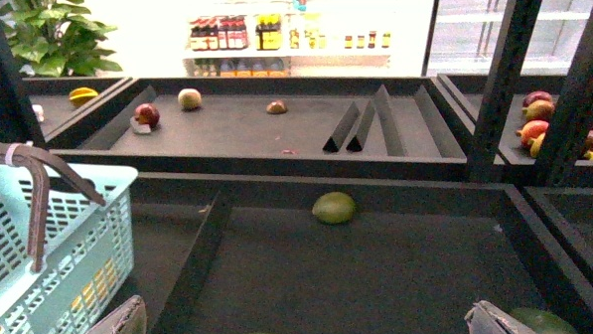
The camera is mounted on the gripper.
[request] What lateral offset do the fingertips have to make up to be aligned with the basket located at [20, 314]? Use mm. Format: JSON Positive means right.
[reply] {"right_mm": -278}
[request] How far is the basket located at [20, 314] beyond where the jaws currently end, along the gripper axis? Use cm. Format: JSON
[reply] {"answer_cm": 23.4}
